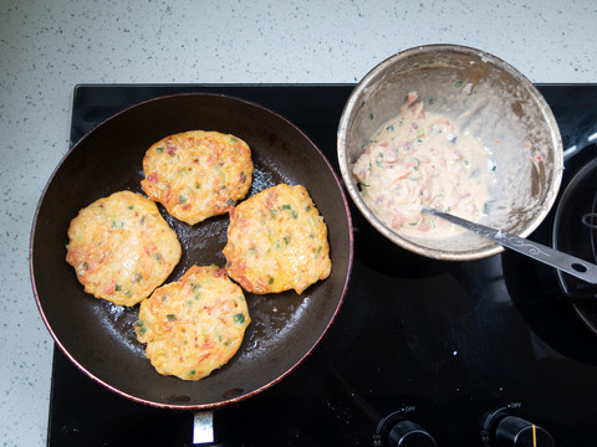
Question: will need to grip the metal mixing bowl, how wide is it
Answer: approx. 19.3 cm

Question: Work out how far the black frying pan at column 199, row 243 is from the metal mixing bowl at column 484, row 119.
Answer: approx. 28.0 cm

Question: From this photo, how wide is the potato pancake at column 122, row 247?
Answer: approx. 9.3 cm

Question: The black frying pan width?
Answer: approx. 28.4 cm

